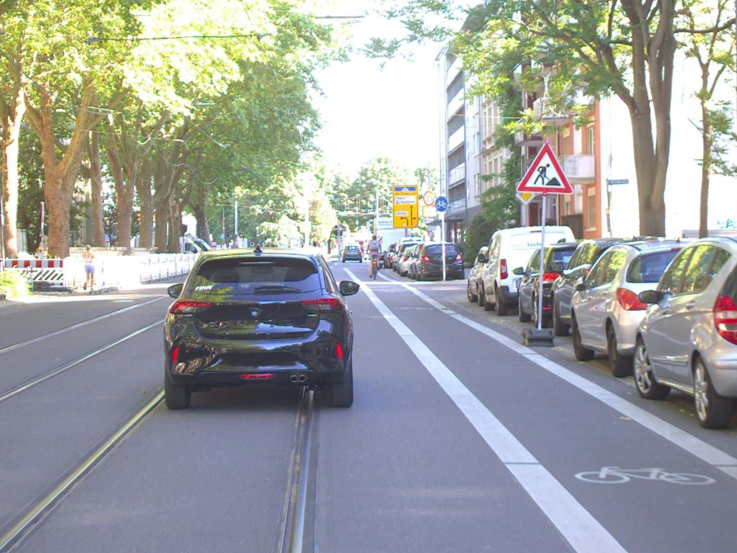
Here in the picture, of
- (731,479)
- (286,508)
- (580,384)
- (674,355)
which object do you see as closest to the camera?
(286,508)

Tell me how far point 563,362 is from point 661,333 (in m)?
5.13

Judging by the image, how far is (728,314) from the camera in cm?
1391

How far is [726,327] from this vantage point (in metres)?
13.8

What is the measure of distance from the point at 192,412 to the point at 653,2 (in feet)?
93.7

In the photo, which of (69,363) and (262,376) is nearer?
(262,376)

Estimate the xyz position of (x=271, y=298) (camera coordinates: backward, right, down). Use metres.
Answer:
(-14.50, -0.83, 0.19)

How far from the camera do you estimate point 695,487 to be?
10.8 meters

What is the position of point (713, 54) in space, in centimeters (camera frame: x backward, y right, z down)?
(-5116, 1032, -661)

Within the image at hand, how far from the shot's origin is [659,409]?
1579 centimetres

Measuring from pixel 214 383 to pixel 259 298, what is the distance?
808 millimetres

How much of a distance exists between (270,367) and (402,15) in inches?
1028

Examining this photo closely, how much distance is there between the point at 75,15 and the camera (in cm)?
6122

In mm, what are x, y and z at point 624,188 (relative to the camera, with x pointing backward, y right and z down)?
(-63749, 9549, -3278)

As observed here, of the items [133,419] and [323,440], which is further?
[133,419]

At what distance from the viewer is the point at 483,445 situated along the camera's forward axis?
12.7 metres

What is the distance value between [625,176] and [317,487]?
48.5 metres

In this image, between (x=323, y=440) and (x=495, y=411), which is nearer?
(x=323, y=440)

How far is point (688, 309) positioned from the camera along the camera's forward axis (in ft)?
49.7

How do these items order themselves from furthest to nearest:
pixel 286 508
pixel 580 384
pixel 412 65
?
pixel 412 65 > pixel 580 384 > pixel 286 508

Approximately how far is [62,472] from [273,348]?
3426 millimetres

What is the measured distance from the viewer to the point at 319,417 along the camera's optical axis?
1479cm

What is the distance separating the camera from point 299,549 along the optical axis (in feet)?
28.0
